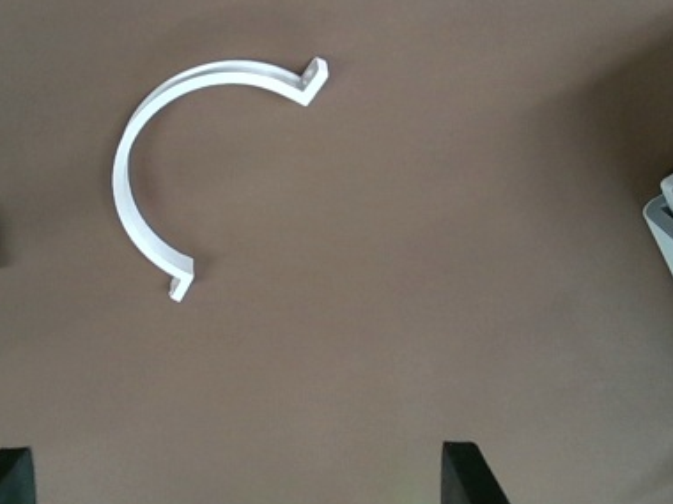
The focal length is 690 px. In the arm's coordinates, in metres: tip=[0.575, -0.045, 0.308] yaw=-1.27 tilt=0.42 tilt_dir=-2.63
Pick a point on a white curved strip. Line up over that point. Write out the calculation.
White curved strip: pixel (257, 75)
Spot straight below the gripper: (222, 67)
Error right in the image ~ 0.022 m
Error up in the image ~ -0.005 m
Image right, in the arm's axes = (cos(yaw), sin(yaw)) = (cos(-1.27), sin(-1.27)) = (0.296, -0.955)
Image up, in the arm's axes = (-sin(yaw), cos(yaw)) = (0.955, 0.296)
Move = error right * image right + error up * image up = 0.022 * (0.296, -0.955) + (-0.005) * (0.955, 0.296) = (0.002, -0.022) m
Target = tip + move = (0.575, -0.045) + (0.002, -0.022) = (0.577, -0.067) m
Length of the move = sqrt(0.002**2 + (-0.022)**2) = 0.022 m
Already lined up (within 0.02 m)? 0.022 >= 0.02, so no
